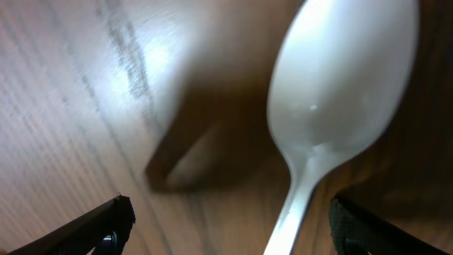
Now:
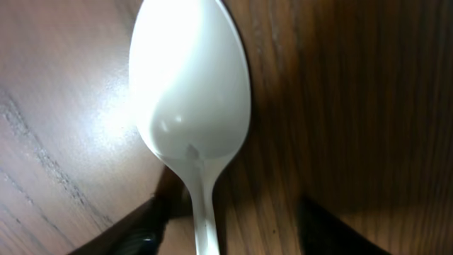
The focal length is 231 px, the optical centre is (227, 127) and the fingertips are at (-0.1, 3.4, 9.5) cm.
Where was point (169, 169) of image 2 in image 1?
[279, 152]
